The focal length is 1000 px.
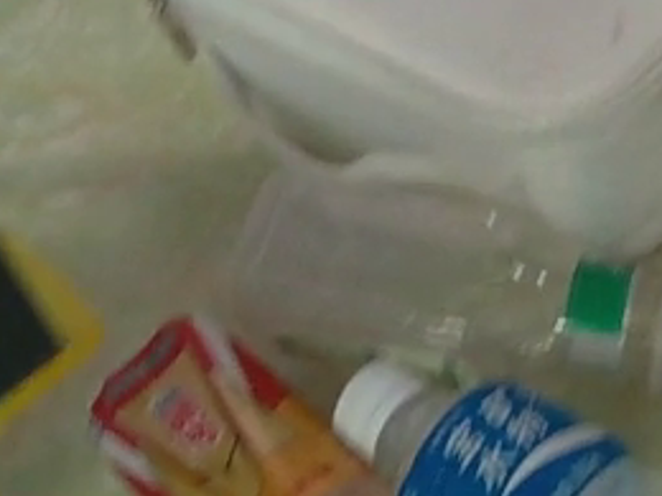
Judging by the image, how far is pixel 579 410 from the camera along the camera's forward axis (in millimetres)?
336

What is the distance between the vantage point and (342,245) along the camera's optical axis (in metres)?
0.341

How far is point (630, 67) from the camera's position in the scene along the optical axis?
0.292 m

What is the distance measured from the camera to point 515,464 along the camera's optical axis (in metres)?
0.269

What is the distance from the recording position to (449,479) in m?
0.276

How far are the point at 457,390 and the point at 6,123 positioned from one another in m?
0.318

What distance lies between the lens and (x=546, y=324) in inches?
12.28

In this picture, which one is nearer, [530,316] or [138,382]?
[530,316]

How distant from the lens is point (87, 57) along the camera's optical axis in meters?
0.541

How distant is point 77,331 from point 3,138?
1.046ft

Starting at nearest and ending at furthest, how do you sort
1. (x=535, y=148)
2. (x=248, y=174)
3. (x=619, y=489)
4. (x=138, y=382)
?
(x=619, y=489), (x=535, y=148), (x=138, y=382), (x=248, y=174)

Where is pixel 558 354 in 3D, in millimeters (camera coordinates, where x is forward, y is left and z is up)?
(309, -72, -34)

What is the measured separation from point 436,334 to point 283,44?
0.122 meters

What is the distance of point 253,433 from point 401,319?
0.059m

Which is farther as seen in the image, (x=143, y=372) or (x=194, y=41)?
(x=194, y=41)

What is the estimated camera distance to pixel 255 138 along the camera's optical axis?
1.531 ft

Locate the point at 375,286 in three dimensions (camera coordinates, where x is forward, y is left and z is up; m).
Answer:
(0.331, -0.015, -0.013)
